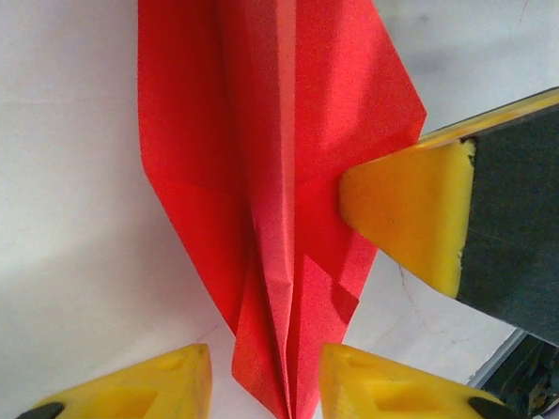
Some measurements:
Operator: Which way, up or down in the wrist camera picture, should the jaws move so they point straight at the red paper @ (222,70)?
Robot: up
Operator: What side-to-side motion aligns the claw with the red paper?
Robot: left by 0.010 m
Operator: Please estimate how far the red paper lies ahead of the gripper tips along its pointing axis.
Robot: 0.025 m
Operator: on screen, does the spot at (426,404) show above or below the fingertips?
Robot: below
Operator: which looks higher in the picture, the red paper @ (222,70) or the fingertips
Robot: the red paper @ (222,70)
